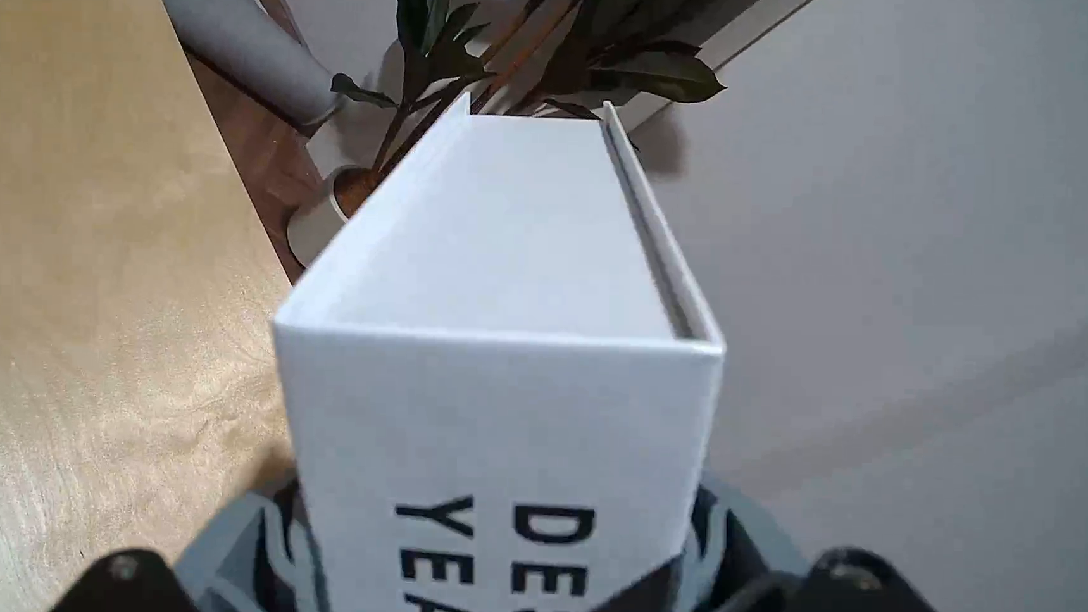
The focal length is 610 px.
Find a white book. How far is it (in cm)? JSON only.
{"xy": [503, 347], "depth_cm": 6.6}
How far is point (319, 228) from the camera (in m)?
1.416
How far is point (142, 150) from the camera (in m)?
0.489
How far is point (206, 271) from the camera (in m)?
0.480
